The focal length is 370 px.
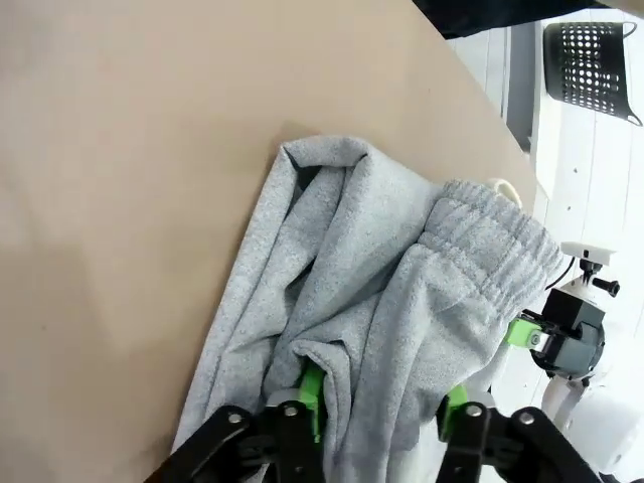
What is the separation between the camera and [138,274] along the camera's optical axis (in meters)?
0.095

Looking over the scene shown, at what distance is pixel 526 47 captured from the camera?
0.619 metres

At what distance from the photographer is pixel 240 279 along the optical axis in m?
0.123

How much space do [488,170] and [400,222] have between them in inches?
9.87

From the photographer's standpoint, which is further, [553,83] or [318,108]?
[553,83]

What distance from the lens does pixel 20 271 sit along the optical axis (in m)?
0.067

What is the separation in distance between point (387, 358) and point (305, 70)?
10.5 cm

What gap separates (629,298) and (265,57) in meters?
1.692

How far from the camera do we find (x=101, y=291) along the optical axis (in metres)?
0.087

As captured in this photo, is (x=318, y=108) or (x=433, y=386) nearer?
(x=433, y=386)

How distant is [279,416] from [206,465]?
2.6cm

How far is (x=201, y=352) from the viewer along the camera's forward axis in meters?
0.119

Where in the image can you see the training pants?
(382,262)

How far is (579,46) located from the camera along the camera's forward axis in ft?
1.759

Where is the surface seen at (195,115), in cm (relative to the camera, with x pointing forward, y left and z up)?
(9.7, 3.6, 3.8)

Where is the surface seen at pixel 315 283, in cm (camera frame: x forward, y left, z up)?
(13.0, 0.2, -1.3)

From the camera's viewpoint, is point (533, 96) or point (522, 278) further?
point (533, 96)

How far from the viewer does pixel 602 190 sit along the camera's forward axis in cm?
118.3
